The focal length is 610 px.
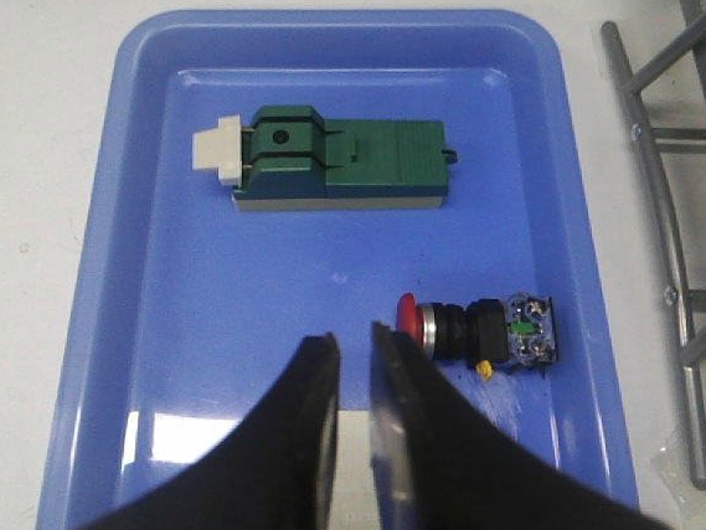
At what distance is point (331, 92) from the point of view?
37.7cm

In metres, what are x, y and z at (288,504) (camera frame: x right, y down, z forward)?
(-0.007, 0.026, 0.067)

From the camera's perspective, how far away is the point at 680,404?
0.321 metres

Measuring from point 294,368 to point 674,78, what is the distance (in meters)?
0.376

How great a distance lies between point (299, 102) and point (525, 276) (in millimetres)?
172

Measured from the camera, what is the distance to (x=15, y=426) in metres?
0.313

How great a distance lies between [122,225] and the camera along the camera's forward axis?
12.77 inches

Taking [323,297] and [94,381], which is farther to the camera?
[323,297]

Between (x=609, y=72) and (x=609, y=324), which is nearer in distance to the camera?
(x=609, y=324)

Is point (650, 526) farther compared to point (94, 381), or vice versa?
point (94, 381)

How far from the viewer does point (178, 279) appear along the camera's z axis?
0.335m

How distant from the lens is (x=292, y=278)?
0.338 metres

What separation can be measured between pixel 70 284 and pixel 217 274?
8.1cm

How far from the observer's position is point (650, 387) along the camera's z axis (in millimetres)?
324

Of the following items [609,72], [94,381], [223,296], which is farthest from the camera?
[609,72]

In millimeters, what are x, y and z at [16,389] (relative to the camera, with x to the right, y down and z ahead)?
(-172, 63, 319)

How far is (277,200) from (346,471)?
0.480 feet

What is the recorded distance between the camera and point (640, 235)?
0.353m

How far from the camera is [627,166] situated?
0.368 meters

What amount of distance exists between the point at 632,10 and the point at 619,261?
0.602ft

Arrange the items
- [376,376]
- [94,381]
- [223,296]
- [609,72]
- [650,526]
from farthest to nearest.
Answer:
[609,72] > [223,296] > [94,381] > [376,376] > [650,526]

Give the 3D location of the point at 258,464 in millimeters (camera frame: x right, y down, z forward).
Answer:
(-11, 24, 74)

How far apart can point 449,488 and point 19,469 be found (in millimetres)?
304
